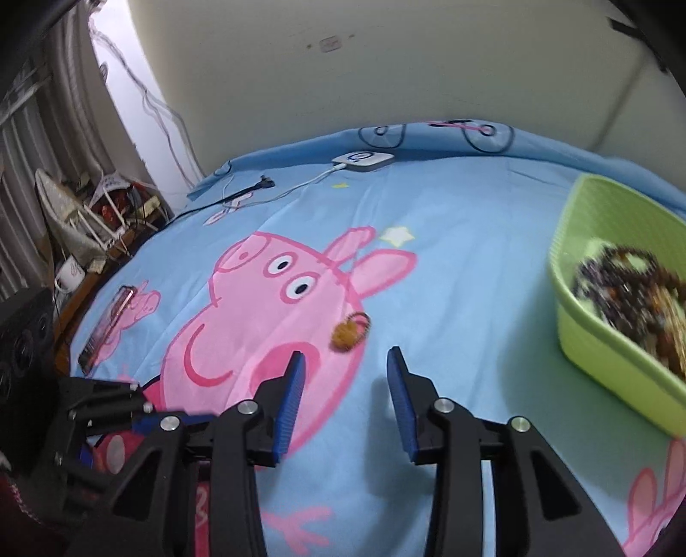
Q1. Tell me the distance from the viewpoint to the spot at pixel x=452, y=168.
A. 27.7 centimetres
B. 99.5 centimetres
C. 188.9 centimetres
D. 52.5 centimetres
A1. A

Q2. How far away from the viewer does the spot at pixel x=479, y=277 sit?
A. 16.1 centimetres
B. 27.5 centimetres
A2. A

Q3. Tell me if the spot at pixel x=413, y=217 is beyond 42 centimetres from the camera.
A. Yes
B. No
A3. B

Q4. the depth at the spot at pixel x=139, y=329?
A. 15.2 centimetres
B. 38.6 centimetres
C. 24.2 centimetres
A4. C

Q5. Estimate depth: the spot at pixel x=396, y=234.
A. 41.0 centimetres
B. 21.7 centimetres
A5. B

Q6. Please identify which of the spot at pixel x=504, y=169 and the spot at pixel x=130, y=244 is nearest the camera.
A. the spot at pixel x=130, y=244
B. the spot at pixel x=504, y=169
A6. B

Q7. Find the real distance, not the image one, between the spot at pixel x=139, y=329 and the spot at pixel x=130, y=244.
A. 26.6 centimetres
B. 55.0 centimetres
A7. B

